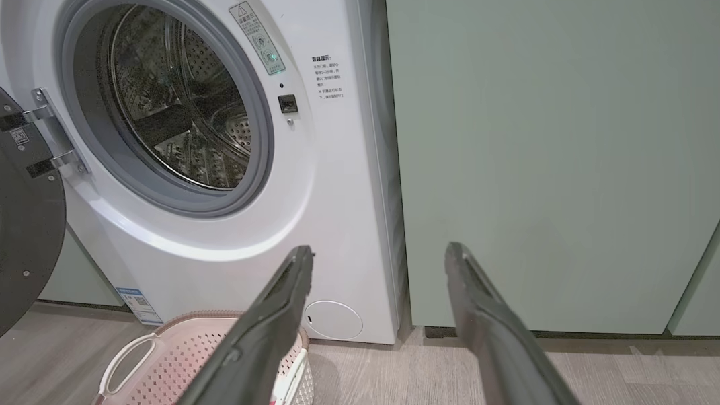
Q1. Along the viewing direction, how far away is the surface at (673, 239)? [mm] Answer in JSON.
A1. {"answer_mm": 409}

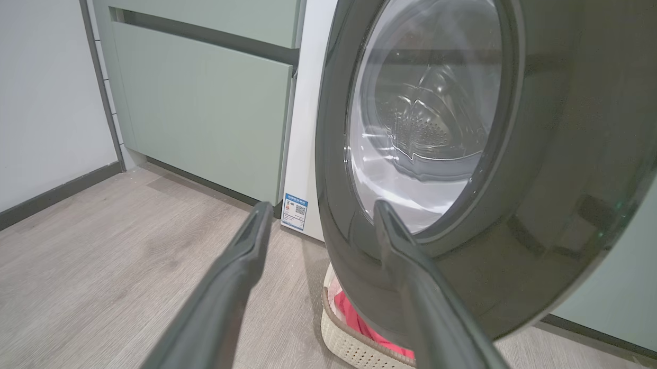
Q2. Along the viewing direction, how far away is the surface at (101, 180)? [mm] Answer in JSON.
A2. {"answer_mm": 843}

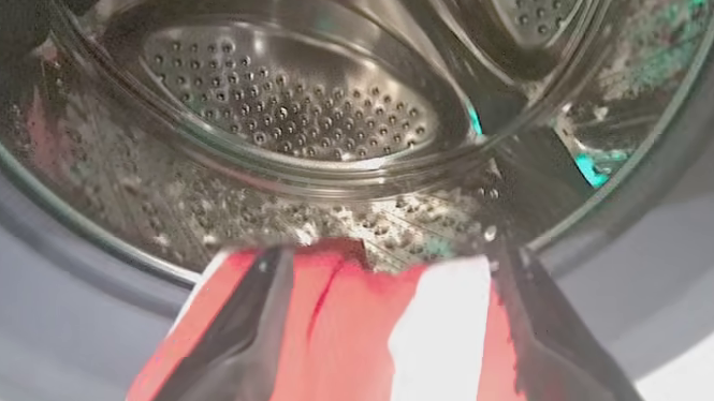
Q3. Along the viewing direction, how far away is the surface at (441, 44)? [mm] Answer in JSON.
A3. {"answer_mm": 491}

